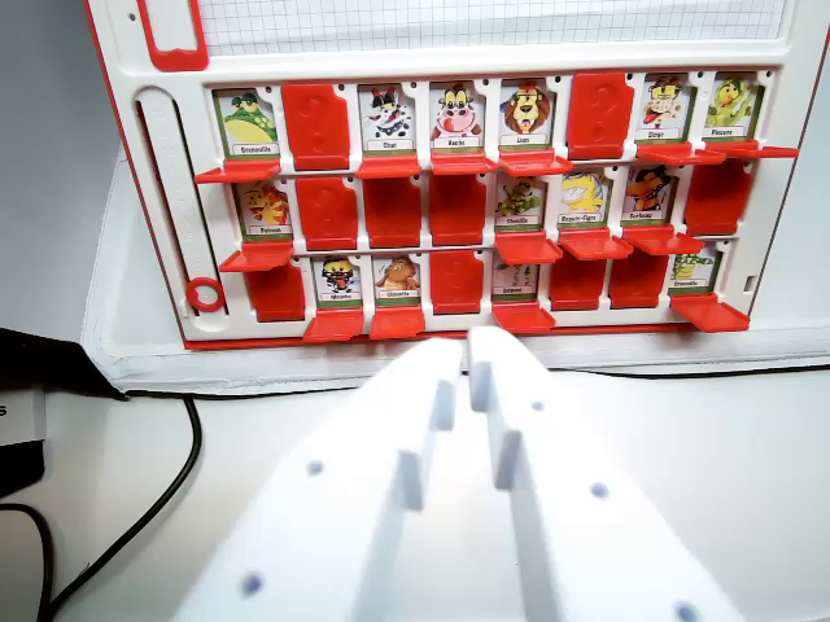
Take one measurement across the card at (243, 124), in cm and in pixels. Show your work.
True size ≈ 2.6 cm
Opposite edges: (219, 128), (274, 120)
Size in pixels = √((274 − 219)² + (128 − 120)²) = 56 px
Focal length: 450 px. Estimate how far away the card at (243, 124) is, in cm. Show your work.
Distance from the camera = focal length × true size / size in pixels = 450 × 2.6 / 56 = 20.9 cm
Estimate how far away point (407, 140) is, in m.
0.21
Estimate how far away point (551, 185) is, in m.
0.22
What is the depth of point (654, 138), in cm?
21.3
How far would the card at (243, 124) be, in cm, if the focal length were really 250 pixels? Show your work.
Distance from the camera = focal length × true size / size in pixels = 250 × 2.6 / 56 = 11.6 cm
